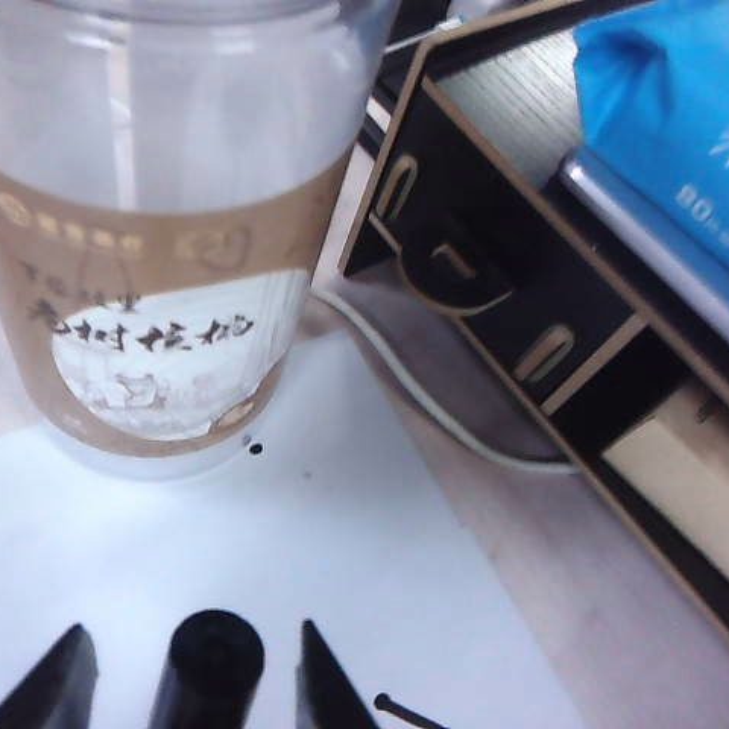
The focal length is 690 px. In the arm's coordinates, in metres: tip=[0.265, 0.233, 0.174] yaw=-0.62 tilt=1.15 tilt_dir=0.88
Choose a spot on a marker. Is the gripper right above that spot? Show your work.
Marker: pixel (208, 669)
Spot straight below the gripper: (195, 648)
Gap right in the image ≈ 0.002 m
Gap up in the image ≈ -0.003 m
Image right, in the arm's axes = (cos(yaw), sin(yaw)) = (cos(-0.62), sin(-0.62)) = (0.814, -0.581)
Image up, in the arm's axes = (-sin(yaw), cos(yaw)) = (0.581, 0.814)
Move = gap right × image right + gap up × image up = 0.002 × (0.814, -0.581) + (-0.003) × (0.581, 0.814) = (0.000, -0.004) m
Goal = tip + move = (0.265, 0.233) + (0.000, -0.004) = (0.265, 0.229) m
Distance to move = √(0.000² + (-0.004)²) = 0.004 m
Lined up (within 0.02 m)? 0.004 < 0.02, so yes
